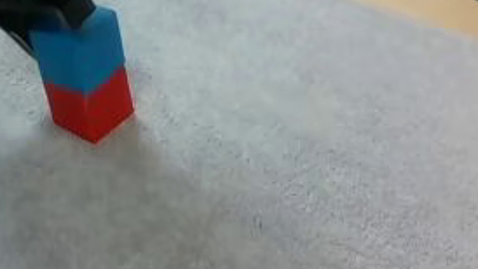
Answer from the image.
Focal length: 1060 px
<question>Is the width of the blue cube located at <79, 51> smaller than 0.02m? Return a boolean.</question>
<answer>False</answer>
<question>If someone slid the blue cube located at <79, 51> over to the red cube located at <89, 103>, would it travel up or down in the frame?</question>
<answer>Down</answer>
